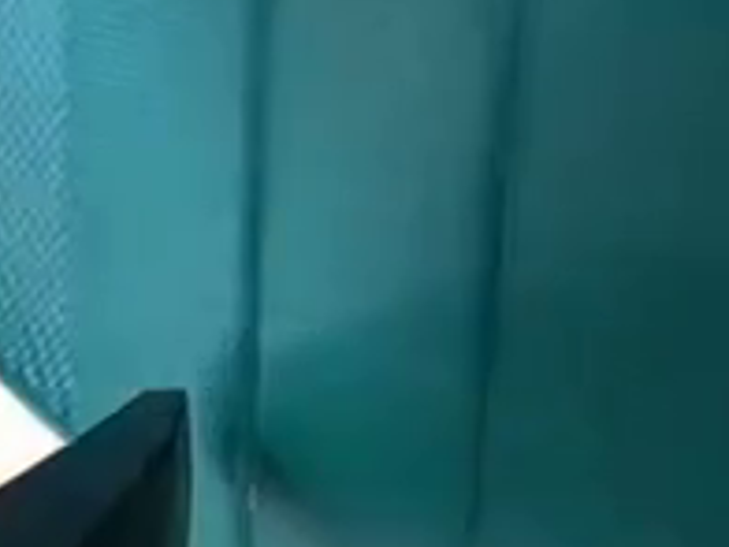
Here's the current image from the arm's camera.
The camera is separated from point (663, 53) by 8.4 cm.
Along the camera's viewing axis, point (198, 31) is 11.1 cm out.
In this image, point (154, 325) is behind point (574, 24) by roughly 3.6 cm.
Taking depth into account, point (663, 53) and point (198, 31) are 4.6 cm apart.
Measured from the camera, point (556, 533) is 9.8 cm away.
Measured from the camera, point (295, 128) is 10.6 cm away.
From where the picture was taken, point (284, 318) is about 11.1 cm away.
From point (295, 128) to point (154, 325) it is 3.0 cm.
